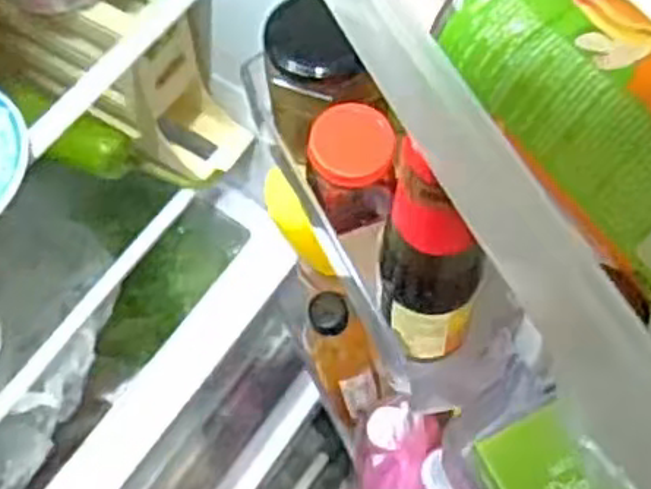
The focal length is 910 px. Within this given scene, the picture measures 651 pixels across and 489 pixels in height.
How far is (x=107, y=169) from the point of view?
0.887 metres

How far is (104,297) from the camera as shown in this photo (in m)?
0.840

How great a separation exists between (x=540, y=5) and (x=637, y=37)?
0.029m

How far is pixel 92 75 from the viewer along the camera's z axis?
2.309 ft

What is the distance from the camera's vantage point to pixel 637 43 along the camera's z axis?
0.259 m

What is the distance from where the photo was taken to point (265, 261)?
99.2cm

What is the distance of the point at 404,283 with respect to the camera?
449 millimetres

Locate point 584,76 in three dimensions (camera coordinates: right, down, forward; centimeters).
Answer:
(7.3, -4.7, 25.3)

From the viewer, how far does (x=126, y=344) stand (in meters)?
1.120

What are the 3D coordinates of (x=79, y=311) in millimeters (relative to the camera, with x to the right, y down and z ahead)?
(-222, 59, 833)

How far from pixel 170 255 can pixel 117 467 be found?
0.932ft

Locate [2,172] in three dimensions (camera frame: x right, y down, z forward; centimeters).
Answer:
(-22.5, -5.1, 62.8)

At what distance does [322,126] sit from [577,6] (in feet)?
0.788

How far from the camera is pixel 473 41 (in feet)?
0.894

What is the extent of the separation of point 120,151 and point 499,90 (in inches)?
26.15

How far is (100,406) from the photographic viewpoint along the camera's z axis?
3.187ft
